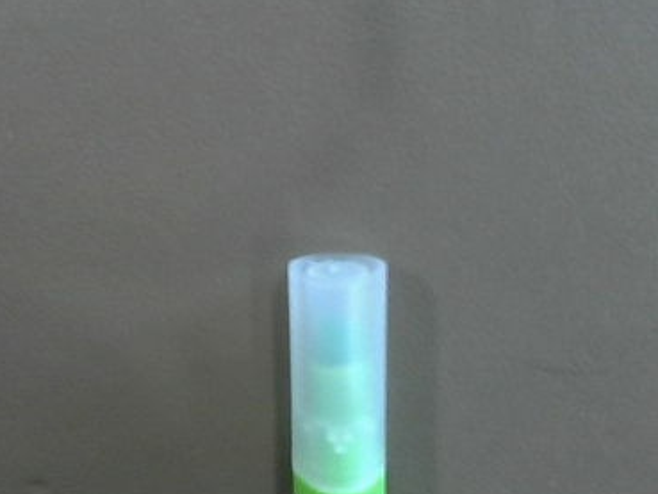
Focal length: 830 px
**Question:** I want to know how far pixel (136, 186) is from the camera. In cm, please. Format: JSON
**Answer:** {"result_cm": 13.6}

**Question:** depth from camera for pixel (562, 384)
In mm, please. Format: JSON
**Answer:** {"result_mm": 146}

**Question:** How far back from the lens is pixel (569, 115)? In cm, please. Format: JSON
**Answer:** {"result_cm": 13.5}

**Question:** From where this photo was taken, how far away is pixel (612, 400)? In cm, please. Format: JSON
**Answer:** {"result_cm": 14.7}

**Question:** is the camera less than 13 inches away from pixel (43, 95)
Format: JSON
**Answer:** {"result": true}

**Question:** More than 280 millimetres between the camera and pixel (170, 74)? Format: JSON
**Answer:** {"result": false}

